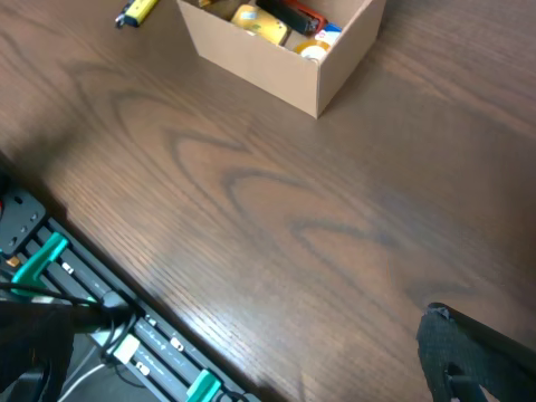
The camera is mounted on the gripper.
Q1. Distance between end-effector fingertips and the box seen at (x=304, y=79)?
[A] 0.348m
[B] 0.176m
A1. [A] 0.348m

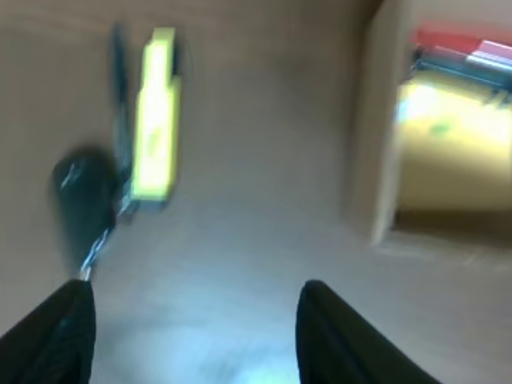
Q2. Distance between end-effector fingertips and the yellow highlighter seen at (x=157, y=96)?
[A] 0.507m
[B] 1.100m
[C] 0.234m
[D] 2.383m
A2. [C] 0.234m

